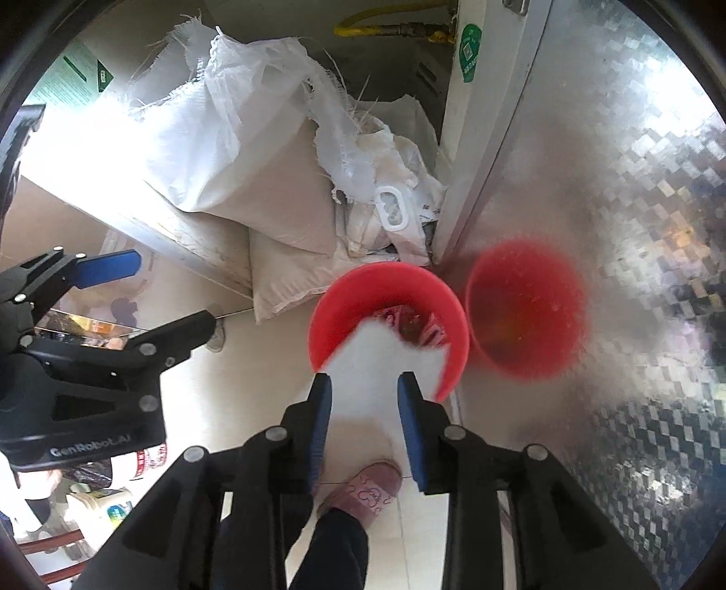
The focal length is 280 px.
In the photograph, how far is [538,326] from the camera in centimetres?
17.5

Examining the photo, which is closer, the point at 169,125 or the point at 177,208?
the point at 169,125

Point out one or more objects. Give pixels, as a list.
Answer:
- white tissue (386,363)

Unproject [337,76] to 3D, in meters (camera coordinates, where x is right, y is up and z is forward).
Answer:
(-0.030, 0.251, 0.217)

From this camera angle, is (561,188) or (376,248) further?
(376,248)

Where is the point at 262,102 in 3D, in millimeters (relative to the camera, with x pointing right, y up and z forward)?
(-77, 154, 152)

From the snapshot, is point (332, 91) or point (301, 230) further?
point (301, 230)

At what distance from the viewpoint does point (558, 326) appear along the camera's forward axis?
0.148 metres

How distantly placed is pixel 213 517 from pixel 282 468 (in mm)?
27

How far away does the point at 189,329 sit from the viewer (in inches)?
4.01

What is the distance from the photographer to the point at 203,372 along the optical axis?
2.017 feet

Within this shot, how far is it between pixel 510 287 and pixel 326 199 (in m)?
0.293

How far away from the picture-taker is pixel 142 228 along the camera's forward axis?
0.217 metres

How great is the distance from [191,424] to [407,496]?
1.916 feet

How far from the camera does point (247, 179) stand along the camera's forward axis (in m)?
0.243

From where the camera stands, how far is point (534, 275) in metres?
0.167

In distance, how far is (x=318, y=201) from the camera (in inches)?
14.68

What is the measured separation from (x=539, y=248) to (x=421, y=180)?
0.672ft
